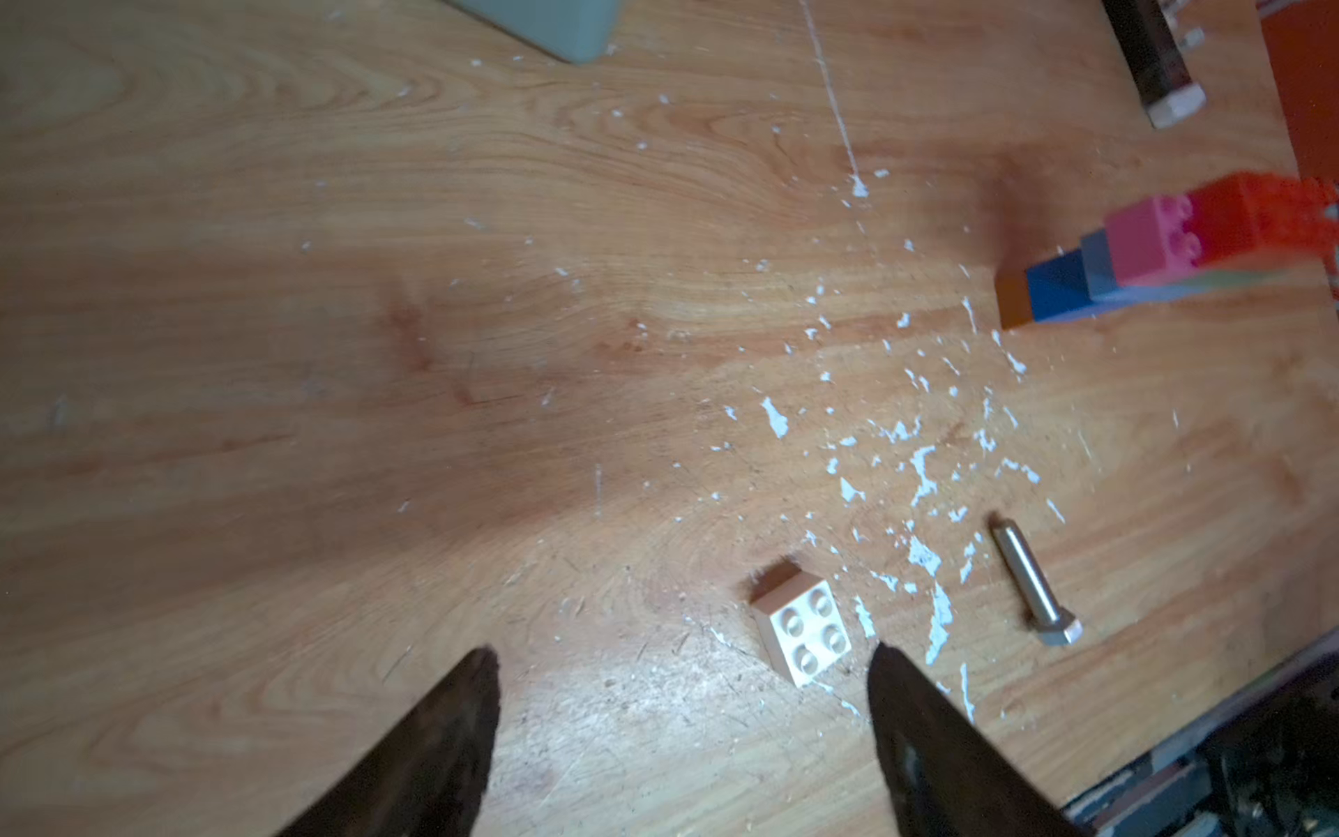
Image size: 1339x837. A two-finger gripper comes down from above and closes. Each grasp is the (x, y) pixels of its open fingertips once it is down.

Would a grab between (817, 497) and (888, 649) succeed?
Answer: No

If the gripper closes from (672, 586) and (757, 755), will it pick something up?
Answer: No

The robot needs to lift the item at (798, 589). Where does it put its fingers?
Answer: [[746, 656], [837, 592]]

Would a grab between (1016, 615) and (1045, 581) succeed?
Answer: Yes

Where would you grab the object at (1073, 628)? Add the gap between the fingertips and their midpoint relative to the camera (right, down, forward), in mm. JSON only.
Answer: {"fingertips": [[994, 602], [1049, 557]], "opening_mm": 52, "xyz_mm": [197, 93, 268]}

